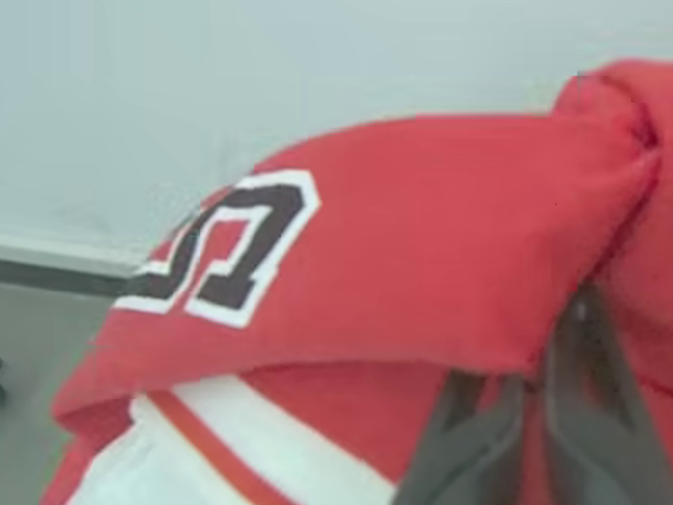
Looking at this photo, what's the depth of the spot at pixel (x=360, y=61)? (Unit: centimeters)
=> 50.1 cm
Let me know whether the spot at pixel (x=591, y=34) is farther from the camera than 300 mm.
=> Yes
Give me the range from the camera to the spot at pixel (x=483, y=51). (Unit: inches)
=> 17.9 in
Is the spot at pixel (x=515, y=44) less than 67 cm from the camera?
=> Yes
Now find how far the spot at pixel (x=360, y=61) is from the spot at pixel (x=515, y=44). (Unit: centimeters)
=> 10.2 cm
